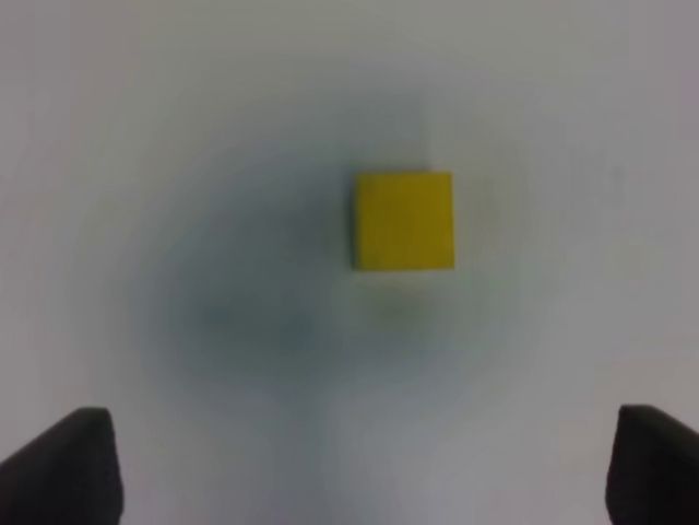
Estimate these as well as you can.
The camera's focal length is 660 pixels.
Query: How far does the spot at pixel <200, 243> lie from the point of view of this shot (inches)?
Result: 12.0
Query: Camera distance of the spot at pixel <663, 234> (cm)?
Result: 31.9
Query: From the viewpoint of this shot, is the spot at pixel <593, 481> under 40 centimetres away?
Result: yes
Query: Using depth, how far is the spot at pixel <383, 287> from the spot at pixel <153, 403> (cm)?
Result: 11.6
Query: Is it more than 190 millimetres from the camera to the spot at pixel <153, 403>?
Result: yes
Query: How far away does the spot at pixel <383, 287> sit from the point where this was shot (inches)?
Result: 12.1
